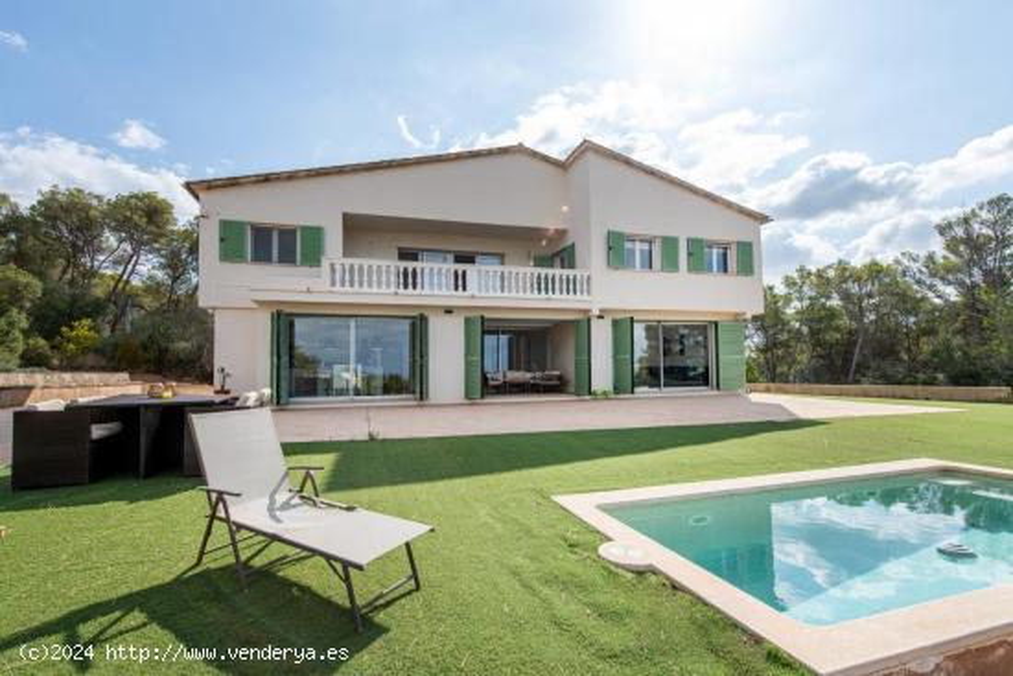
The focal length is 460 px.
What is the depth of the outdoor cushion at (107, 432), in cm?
495.1
